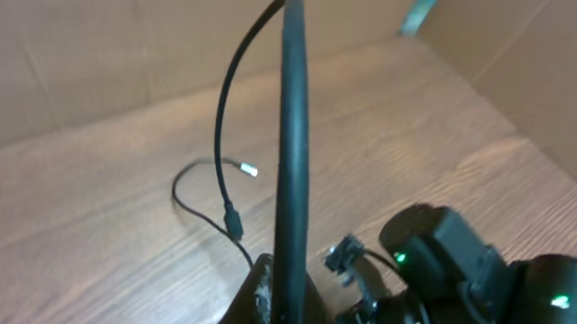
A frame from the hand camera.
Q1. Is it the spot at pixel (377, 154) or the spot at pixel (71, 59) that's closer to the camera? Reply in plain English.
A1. The spot at pixel (71, 59) is nearer.

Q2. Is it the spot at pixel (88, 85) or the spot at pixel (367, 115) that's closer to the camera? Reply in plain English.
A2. The spot at pixel (88, 85) is nearer.

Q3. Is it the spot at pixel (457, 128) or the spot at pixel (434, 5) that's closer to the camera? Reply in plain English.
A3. The spot at pixel (457, 128) is nearer.

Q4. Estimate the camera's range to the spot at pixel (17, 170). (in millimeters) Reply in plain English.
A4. Roughly 493 mm from the viewpoint.

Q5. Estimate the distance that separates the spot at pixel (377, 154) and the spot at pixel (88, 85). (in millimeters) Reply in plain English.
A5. I get 517 mm.

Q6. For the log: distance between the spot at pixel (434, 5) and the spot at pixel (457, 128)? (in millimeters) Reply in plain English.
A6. I'd say 359 mm.

